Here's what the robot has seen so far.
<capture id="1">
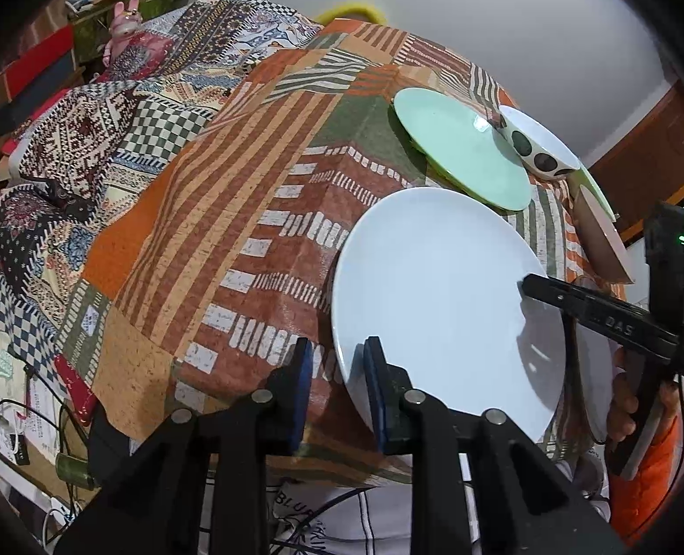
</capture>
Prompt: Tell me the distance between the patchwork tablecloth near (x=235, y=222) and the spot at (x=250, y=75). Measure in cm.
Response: 36.3

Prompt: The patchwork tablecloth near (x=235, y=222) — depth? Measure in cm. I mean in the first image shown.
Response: 16.8

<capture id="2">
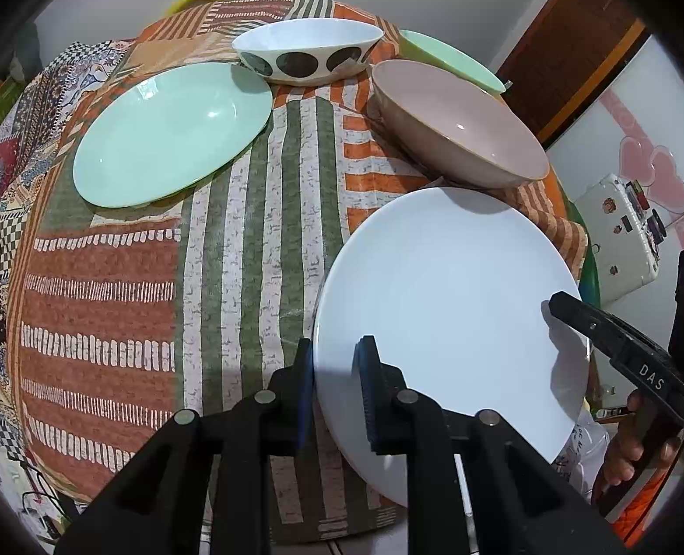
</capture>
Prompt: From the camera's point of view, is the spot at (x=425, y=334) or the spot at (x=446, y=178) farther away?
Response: spot at (x=446, y=178)

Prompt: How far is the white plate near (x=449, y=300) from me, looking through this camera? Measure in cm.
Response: 14.5

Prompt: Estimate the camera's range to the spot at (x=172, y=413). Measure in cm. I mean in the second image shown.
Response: 11.1

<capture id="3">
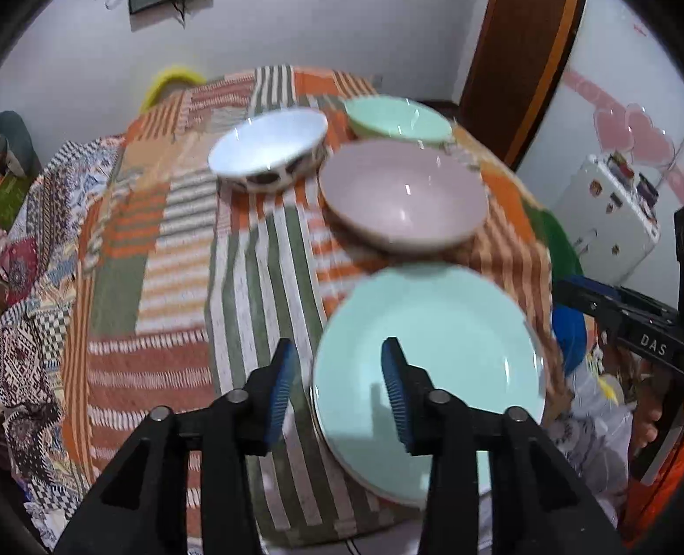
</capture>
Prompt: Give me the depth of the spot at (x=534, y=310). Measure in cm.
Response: 23.4

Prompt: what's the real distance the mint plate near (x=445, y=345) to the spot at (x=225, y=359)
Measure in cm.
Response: 17.8

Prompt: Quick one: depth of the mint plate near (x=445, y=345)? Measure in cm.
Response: 20.0

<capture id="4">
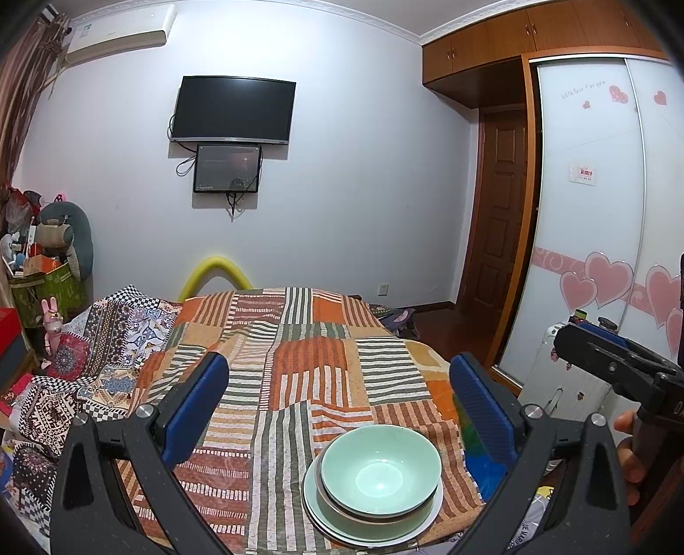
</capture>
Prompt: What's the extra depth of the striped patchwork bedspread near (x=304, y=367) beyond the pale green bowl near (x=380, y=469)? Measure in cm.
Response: 27.3

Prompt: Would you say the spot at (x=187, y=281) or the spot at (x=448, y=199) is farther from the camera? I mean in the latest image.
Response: spot at (x=448, y=199)

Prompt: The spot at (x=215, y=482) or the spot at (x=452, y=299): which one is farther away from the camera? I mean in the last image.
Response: spot at (x=452, y=299)

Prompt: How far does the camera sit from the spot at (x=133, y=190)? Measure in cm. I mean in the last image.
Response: 120.4

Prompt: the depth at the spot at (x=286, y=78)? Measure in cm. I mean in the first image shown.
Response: 29.8

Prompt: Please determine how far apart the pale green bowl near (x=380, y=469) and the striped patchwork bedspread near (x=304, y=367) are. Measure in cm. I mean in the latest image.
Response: 31.0

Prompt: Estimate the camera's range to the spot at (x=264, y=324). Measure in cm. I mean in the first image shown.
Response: 13.0

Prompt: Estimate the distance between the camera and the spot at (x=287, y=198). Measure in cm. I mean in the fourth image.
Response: 164.5

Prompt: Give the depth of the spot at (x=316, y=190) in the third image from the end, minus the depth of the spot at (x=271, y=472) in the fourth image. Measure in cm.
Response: -16.2

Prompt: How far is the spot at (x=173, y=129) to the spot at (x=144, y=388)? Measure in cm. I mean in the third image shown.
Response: 59.0

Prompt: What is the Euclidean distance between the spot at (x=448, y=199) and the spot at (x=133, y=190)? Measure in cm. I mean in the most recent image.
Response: 244.8

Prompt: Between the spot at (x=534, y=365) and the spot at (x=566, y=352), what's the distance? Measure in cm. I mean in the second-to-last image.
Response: 10.5

